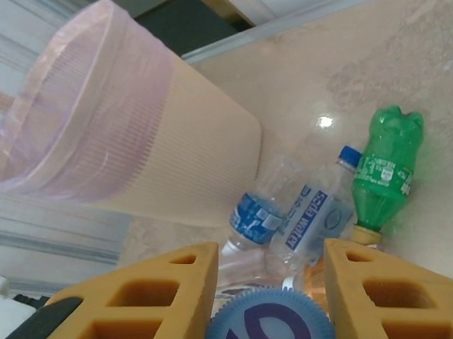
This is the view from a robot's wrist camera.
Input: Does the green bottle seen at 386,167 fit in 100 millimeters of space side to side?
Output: Yes
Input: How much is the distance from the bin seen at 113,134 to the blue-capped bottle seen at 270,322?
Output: Roughly 360 millimeters
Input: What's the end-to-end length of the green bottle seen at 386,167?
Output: Roughly 136 millimeters
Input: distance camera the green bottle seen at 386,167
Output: Roughly 397 millimeters
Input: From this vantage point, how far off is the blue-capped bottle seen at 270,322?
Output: Roughly 80 millimeters
